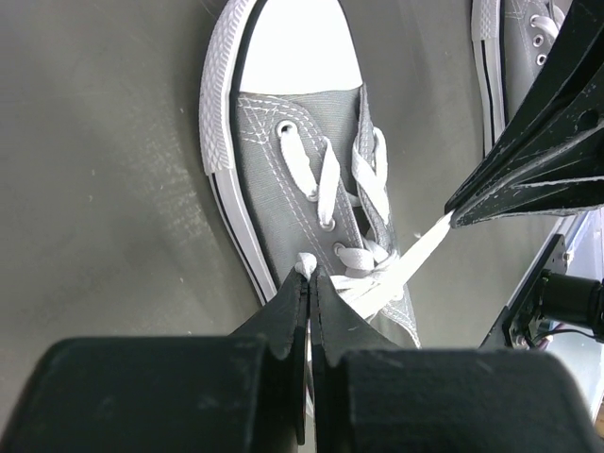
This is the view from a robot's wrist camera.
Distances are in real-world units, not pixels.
**Question:** how far apart the spot at (506, 20) and the spot at (481, 117)
Reply in plain English.
**Answer:** It comes to 8.4 cm.

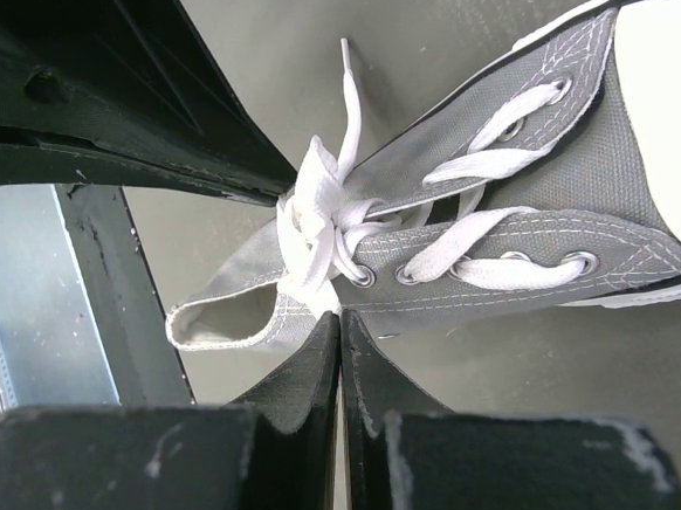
**Question:** how far apart the spot at (288, 257) and the spot at (363, 250)
Reply in plain English.
**Answer:** It comes to 2.5 cm.

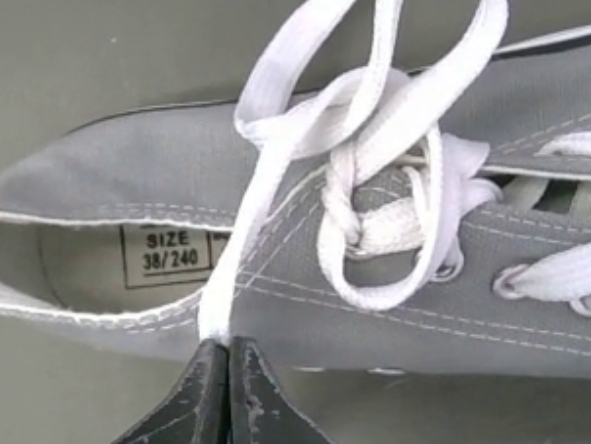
**Question:** how far apart the spot at (413, 317) and the spot at (114, 325)
Reply in plain English.
**Answer:** It comes to 6.2 cm.

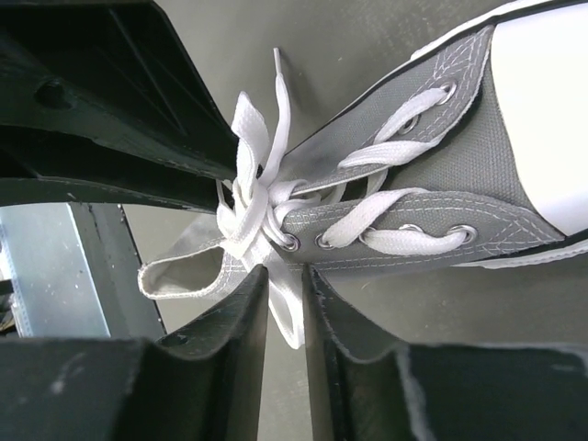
**Question:** how far apart the spot at (79, 260) and the spot at (502, 90)
Reply in plain English.
**Answer:** It comes to 49.5 cm.

